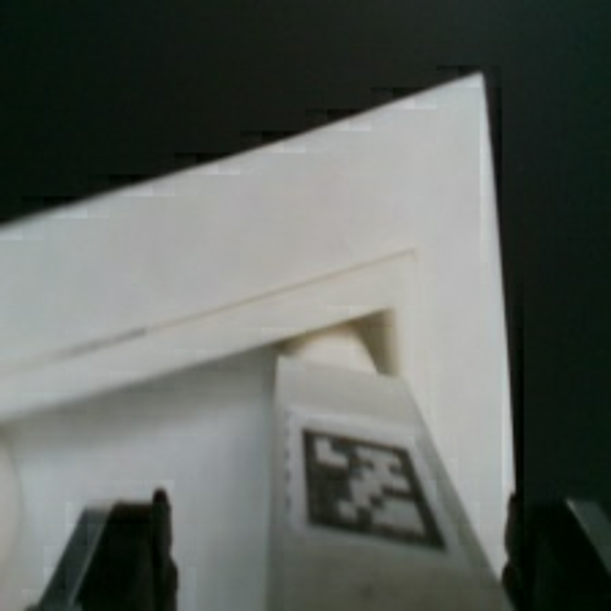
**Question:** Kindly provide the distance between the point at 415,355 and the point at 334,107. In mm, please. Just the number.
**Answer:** 49

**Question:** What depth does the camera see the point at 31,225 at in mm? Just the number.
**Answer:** 101

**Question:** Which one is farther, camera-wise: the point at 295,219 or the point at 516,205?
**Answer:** point at 516,205

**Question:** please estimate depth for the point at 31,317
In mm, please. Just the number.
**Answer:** 102

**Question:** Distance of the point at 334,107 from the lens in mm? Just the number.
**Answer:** 126

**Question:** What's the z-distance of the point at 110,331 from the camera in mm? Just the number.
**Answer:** 102

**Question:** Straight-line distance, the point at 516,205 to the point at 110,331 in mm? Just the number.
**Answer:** 114

